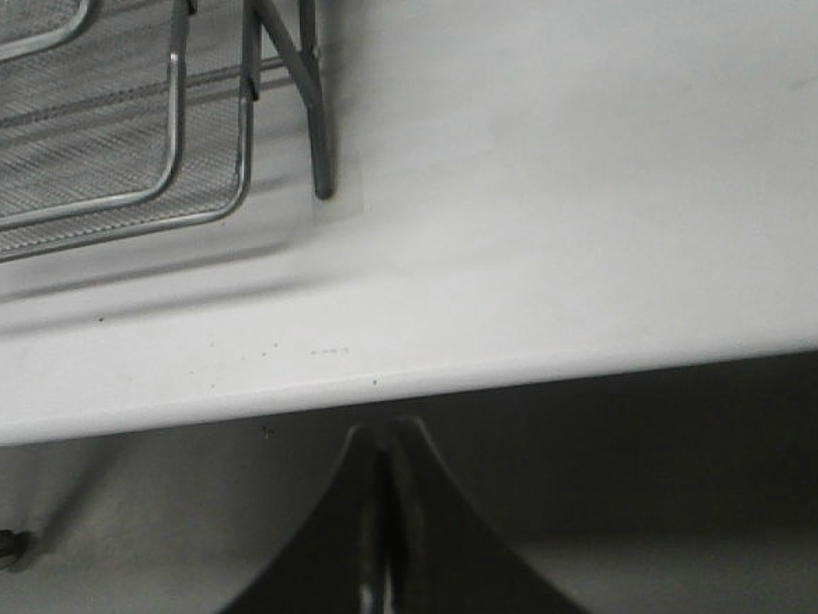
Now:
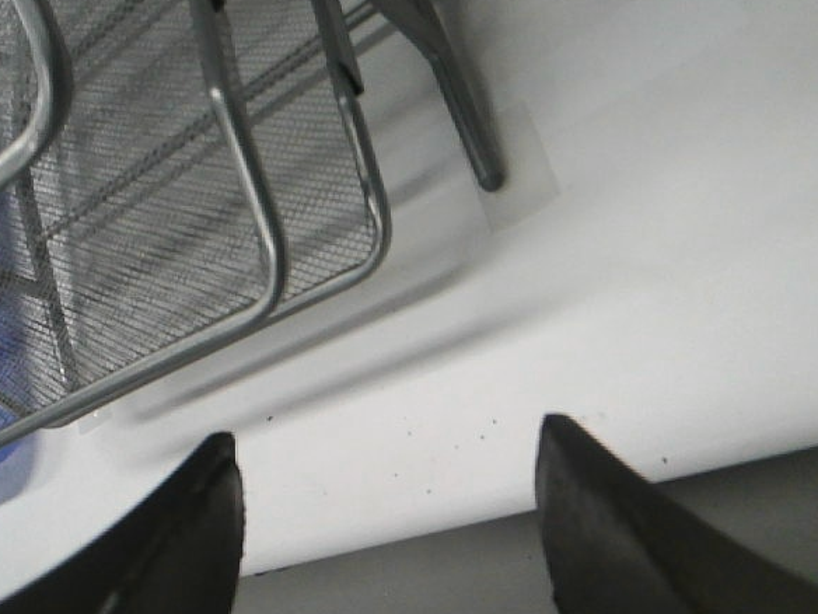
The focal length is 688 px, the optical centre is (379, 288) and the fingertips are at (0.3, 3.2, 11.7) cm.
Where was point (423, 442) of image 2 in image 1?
[220, 352]
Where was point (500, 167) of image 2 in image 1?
[332, 186]
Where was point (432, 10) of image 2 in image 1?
[318, 78]
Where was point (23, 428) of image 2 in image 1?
out of view
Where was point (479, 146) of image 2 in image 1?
[322, 169]
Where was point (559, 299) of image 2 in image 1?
[343, 275]
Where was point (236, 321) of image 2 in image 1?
[120, 200]
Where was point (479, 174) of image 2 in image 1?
[316, 186]
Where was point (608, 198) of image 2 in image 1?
[391, 222]
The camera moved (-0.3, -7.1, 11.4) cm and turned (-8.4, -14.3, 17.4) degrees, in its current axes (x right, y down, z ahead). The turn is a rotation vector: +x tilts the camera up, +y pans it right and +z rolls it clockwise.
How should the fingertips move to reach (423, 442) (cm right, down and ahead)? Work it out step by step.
Match in image 1: (220, 352)
Lens distortion: small
Without the rotation = (220, 352) rotated by (8.4, 14.3, -17.4) degrees = (403, 269)
Parallax in y = 269 - 442 = -173 px
Pixels from centre = 269 - 288 = -19 px
Depth = (focal length × move down - pixels from centre × move ahead) / parallax = (688 × (-7.1) - (-19) × 11.4) / (-173) = (-4884.8 - (-216.6)) / (-173) = -4668.2 / (-173) = 27.0 cm
Right of the camera = (x - centre x) × depth / focal length = (423 - 379) × 27.0 / 688 = 1.7 cm
Down from the camera = (y - centre y) × depth / focal length = (442 - 288) × 27.0 / 688 = 6.0 cm
From the fingertips = (right, down, depth) - fingertips = (1.7, 6.0, 27.0) - (0.3, 3.2, 11.7) = (1.4, 2.8, 15.3) cm
Between the fingers? no
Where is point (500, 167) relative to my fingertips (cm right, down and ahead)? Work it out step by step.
Match in image 1: (332, 186)
Lens distortion: small
Without the rotation = (332, 186) rotated by (8.4, 14.3, -17.4) degrees = (458, 73)
Parallax in y = 73 - 167 = -94 px
Pixels from centre = 73 - 288 = -215 px
Depth = (focal length × move down - pixels from centre × move ahead) / parallax = (688 × (-7.1) - (-215) × 11.4) / (-94) = (-4884.8 - (-2451)) / (-94) = -2433.8 / (-94) = 25.9 cm
Right of the camera = (x - centre x) × depth / focal length = (500 - 379) × 25.9 / 688 = 4.6 cm
Down from the camera = (y - centre y) × depth / focal length = (167 - 288) × 25.9 / 688 = -4.6 cm
From the fingertips = (right, down, depth) - fingertips = (4.6, -4.6, 25.9) - (0.3, 3.2, 11.7) = (4.3, -7.8, 14.2) cm
Between the fingers? no
